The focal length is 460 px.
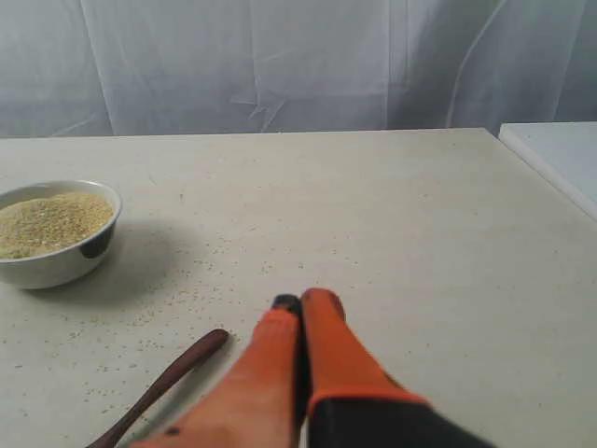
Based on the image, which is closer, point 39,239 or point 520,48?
point 39,239

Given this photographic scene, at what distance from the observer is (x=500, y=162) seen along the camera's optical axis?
1.988ft

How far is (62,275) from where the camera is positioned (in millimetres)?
370

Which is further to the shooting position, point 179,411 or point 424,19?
point 424,19

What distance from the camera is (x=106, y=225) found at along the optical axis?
38.7 cm

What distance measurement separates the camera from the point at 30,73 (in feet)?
2.36

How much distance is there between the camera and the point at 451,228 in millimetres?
477

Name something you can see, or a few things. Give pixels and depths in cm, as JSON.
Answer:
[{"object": "wooden spoon", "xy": [165, 383], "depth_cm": 30.1}, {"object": "table", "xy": [420, 234], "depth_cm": 46.7}]

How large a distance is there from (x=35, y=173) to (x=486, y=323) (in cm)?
52.5

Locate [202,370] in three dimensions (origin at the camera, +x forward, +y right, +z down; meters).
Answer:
(0.324, -0.066, 0.115)

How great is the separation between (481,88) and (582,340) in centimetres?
52.1

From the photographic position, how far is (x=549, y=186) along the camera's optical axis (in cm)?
55.5

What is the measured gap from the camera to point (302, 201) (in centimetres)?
51.7

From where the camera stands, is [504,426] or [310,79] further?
[310,79]

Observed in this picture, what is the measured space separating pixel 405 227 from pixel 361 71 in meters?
0.36

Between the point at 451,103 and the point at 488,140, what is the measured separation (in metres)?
0.14

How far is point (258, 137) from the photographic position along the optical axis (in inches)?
26.07

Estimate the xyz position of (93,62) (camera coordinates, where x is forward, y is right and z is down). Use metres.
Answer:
(0.713, -0.313, -0.220)
